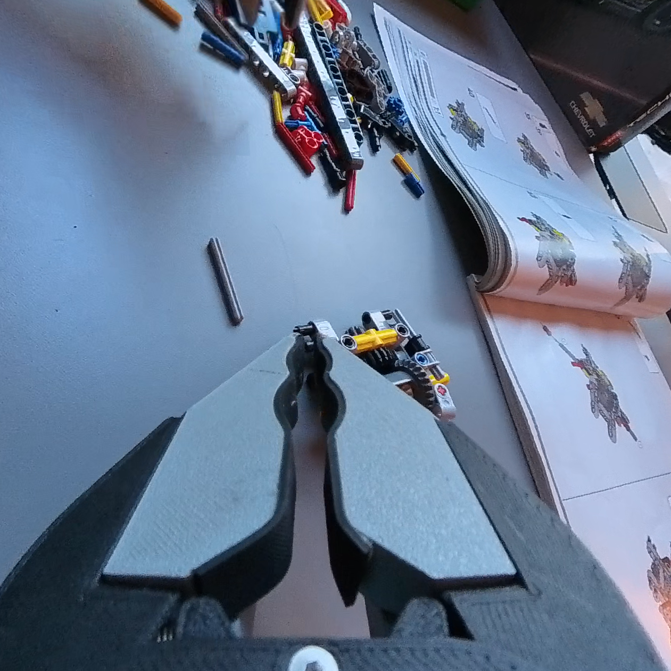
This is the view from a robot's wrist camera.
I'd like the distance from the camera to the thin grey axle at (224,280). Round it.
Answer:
The depth is 18 cm.
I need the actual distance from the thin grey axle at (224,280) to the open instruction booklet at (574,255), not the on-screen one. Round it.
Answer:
approx 22 cm
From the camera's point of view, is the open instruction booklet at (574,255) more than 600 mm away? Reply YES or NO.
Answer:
NO
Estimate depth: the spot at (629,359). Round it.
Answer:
The spot at (629,359) sits about 33 cm away.
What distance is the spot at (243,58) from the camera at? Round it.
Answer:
Somewhere near 25 cm.
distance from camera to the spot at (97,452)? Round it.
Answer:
The camera is 13 cm from the spot at (97,452).
